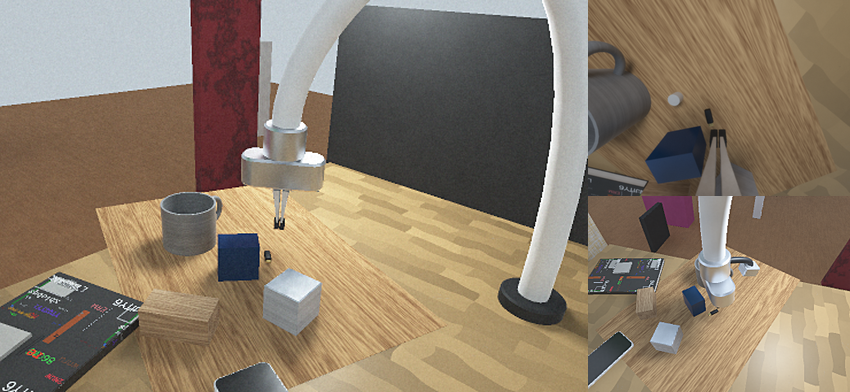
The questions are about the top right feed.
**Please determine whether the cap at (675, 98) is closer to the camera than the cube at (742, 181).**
yes

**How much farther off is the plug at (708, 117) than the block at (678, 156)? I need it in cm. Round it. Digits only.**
4

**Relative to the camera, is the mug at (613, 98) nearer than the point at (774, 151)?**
yes

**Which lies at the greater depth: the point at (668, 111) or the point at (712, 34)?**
point at (668, 111)

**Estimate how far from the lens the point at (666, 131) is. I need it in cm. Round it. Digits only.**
18

